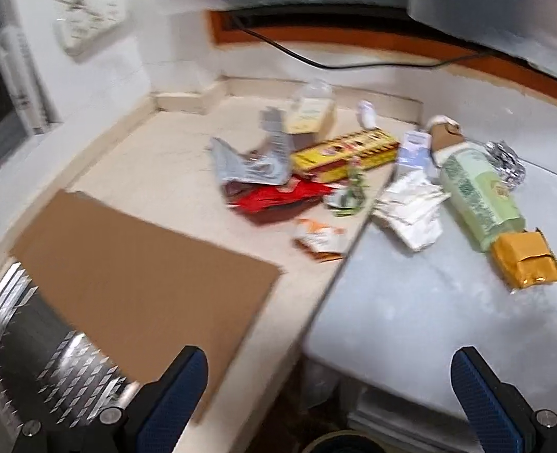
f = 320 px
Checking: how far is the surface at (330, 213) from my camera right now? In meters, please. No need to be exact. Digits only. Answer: 0.35
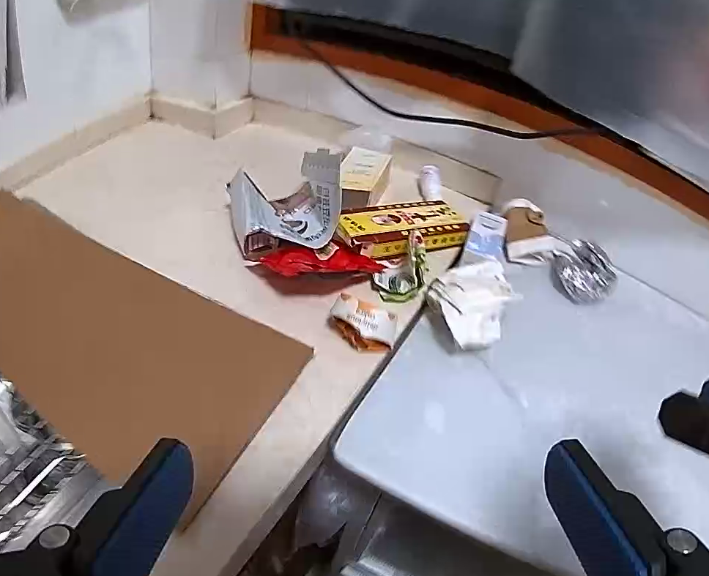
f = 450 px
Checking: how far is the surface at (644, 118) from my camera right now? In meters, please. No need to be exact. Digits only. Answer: 0.33
